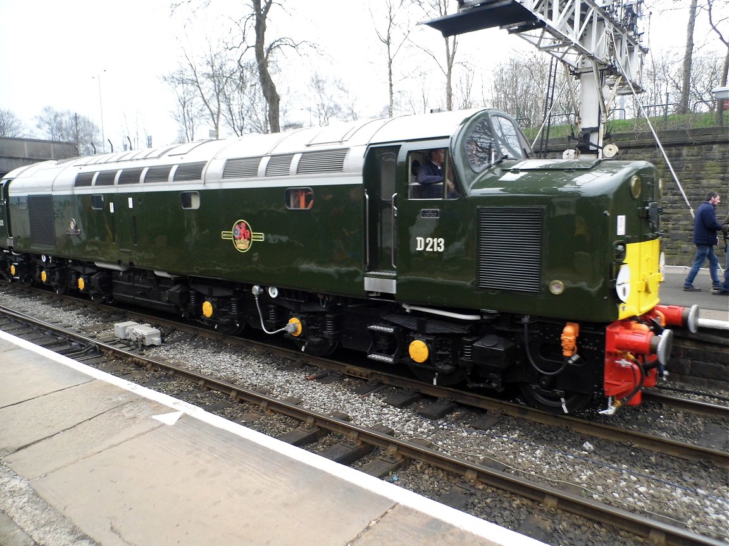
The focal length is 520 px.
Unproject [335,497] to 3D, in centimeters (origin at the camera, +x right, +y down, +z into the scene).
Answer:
(-22, 170, 393)

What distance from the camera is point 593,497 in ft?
13.7

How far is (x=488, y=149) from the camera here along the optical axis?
238 inches

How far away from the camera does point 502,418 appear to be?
18.7 ft

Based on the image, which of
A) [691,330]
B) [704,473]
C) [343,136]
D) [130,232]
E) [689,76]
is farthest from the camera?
[689,76]

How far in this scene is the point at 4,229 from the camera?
14.9 meters

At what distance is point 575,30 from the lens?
428 inches

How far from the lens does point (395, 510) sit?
374cm

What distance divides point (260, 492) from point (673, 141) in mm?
16408

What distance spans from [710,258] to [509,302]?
6.93m

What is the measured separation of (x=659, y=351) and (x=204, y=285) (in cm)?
702

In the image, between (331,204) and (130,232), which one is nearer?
(331,204)

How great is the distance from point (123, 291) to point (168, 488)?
7964 mm

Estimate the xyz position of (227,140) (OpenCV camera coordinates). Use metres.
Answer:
(-2.36, -2.28, 8.96)

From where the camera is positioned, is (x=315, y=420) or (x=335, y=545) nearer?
(x=335, y=545)

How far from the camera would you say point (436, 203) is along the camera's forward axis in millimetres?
5656

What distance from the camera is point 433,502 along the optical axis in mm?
3799

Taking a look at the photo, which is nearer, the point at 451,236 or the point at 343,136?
the point at 451,236

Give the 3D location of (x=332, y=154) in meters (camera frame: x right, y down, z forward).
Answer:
(-0.41, -1.51, 6.65)

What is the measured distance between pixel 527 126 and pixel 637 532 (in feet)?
80.5

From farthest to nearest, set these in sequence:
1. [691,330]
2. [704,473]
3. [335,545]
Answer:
[691,330], [704,473], [335,545]

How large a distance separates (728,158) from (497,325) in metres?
13.4

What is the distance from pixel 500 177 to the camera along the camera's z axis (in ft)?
18.1
